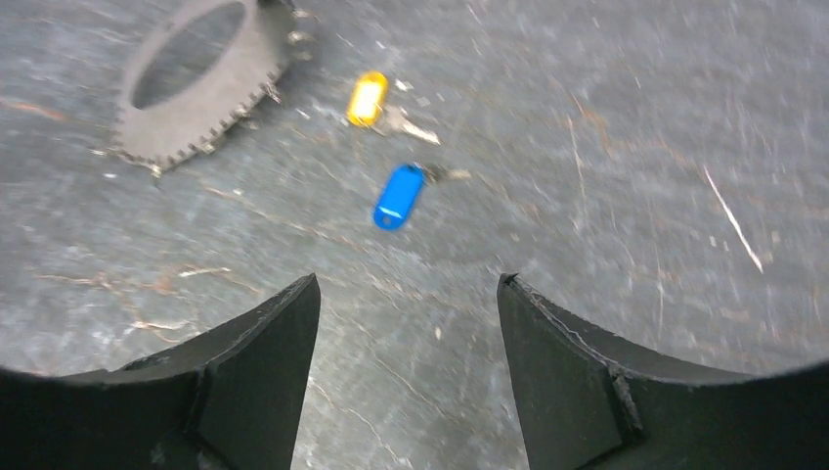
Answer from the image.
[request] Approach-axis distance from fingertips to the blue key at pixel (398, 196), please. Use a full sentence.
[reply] Measured along the approach axis, the fingertips are short of the blue key at pixel (398, 196) by 11.1 cm.
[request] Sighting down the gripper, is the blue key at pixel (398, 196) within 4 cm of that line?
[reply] no
